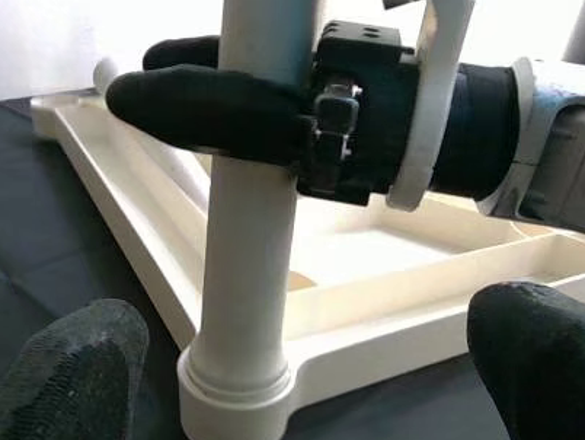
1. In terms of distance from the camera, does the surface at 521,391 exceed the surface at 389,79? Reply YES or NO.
NO.
